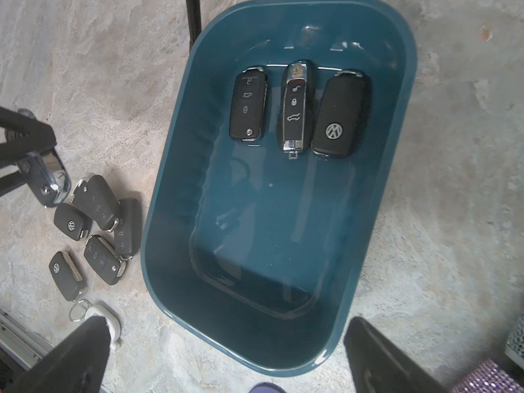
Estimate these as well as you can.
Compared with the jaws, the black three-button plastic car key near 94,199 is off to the left.
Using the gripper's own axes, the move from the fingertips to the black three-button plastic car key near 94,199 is 16.8 cm left, 6.9 cm down and 20.6 cm forward.
